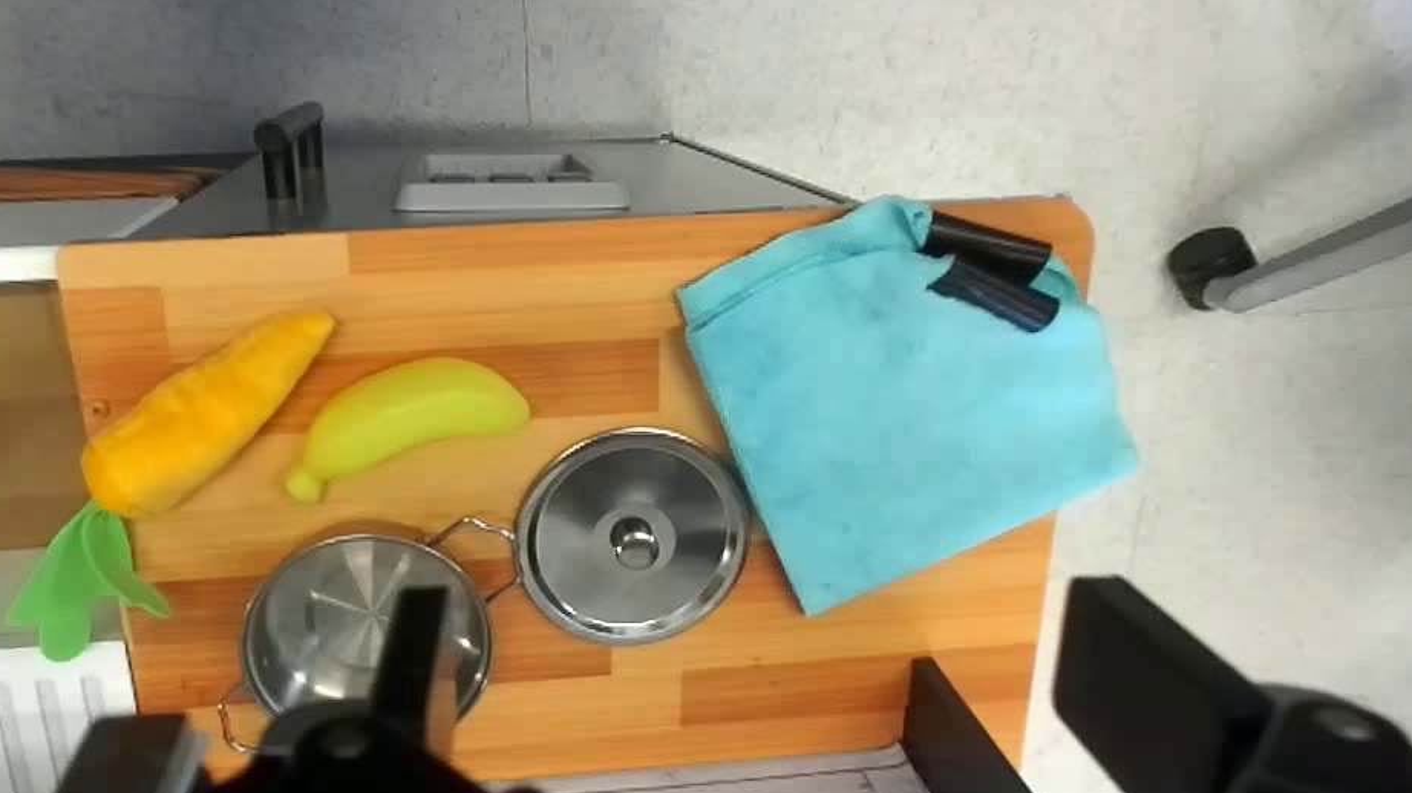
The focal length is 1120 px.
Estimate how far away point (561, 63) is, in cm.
91.8
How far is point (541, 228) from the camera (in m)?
0.42
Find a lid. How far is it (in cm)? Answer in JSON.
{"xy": [631, 509], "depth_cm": 46.1}
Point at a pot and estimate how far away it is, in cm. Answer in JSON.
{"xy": [342, 611], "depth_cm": 46.4}
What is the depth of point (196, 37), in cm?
90.1
